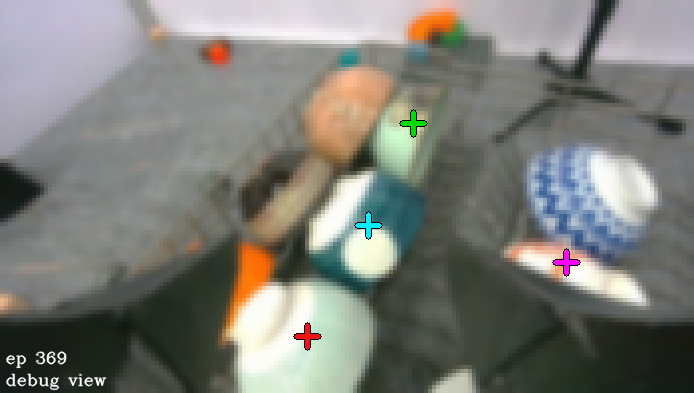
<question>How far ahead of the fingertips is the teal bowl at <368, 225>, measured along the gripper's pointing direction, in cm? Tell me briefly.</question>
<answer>6.9 cm forward.</answer>
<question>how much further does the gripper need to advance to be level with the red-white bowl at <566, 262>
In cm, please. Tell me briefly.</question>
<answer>3.4 cm more.</answer>
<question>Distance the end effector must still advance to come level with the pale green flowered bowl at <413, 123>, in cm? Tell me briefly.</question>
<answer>About 16.8 cm.</answer>
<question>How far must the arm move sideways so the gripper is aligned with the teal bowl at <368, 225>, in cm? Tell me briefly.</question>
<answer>About 1.9 cm to the right.</answer>
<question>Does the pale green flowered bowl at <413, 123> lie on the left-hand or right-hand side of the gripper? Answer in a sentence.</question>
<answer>I'm going with right.</answer>
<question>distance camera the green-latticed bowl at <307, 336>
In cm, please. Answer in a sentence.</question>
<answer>It's about 21.9 cm away.</answer>
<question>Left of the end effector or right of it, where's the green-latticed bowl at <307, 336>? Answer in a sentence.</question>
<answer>Pretty sure it's left.</answer>
